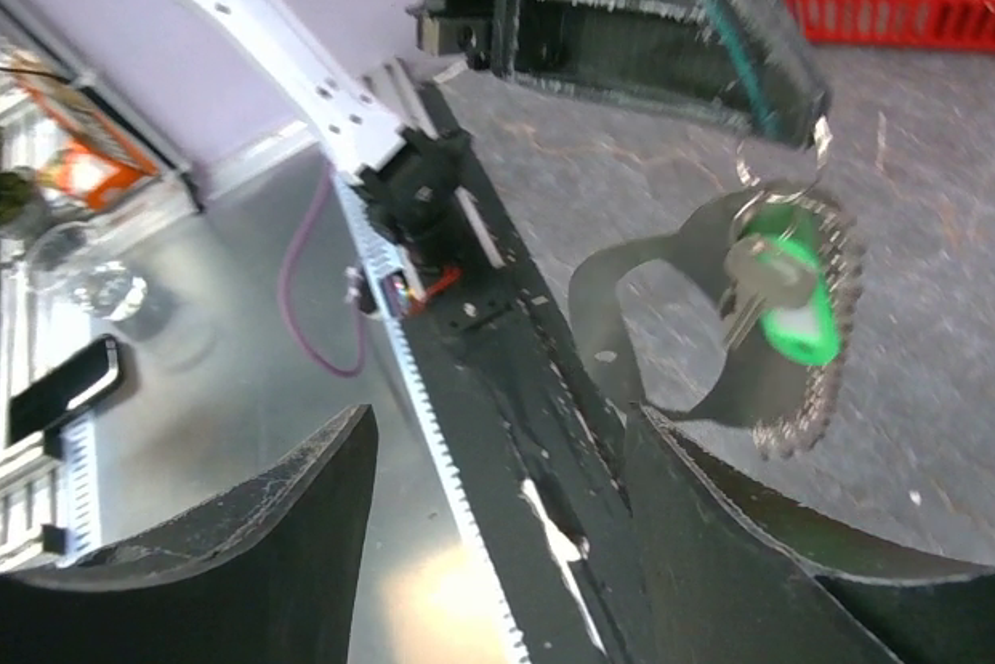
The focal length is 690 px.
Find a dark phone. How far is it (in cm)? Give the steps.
Pixel: (84, 379)
Endpoints: (10, 431), (119, 355)
Apparent size = √((119 - 10)² + (431 - 355)²) = 133 px
Physical size ≈ 14.8 cm
Distance = focal length · physical size / apparent size = 690 · 14.8 / 133 = 76.8 cm
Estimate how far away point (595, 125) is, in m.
0.70
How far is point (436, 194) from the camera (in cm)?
57.7
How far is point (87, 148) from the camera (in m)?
0.90
